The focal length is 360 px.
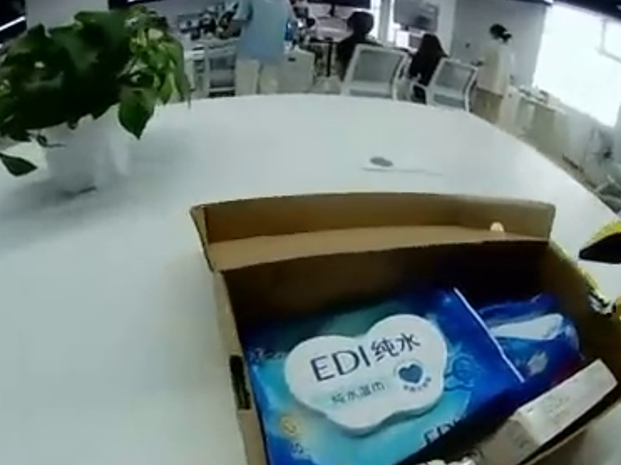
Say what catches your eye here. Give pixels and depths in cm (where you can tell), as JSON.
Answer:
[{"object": "big white round table", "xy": [19, 338], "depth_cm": 23.8}, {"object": "potted plant", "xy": [84, 76], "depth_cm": 35.5}, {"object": "long white carton", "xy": [553, 407], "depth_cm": 15.9}, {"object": "shoe box", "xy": [369, 235]}]

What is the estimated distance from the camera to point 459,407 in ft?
0.589

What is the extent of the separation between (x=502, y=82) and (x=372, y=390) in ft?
12.141

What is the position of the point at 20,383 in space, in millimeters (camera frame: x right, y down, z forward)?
(-243, 110, 200)

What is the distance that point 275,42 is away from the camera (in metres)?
2.468

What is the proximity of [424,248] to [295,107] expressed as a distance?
2.444 feet

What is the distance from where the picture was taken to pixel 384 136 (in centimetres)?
74.2

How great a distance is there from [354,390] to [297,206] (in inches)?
8.23

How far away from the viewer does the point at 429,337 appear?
224 millimetres

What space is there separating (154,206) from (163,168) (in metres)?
0.134

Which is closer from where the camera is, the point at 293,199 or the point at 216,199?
the point at 293,199

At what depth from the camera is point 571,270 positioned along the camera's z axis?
247mm

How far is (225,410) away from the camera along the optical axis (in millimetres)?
210

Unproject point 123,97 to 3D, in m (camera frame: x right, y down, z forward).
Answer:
(-0.224, -0.184, 0.378)

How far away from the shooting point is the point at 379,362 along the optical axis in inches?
8.16

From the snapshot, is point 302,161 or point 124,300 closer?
point 124,300

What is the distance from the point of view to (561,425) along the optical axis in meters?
0.147

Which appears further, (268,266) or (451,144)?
(451,144)
